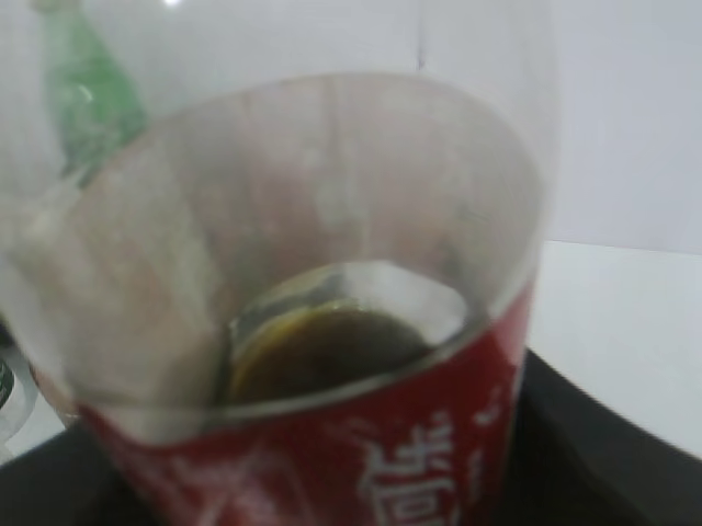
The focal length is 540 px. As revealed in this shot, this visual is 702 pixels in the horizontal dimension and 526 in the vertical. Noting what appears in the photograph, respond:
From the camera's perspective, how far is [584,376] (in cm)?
32.7

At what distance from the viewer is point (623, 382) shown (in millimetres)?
322

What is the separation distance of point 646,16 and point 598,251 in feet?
0.55

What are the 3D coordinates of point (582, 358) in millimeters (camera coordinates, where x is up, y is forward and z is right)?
(-72, 337, 143)

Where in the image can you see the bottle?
(362, 449)

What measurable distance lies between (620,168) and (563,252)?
0.07 meters

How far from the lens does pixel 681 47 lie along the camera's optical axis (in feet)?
1.08

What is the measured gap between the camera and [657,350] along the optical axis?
0.34m

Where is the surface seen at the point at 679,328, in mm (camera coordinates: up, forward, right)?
(-55, 349, 210)

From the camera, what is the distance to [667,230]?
1.330ft

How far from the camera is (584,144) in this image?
0.38m

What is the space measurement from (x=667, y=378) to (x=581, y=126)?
17.3cm

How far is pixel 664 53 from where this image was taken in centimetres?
33.5

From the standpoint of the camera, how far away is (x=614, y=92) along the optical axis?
0.36 meters
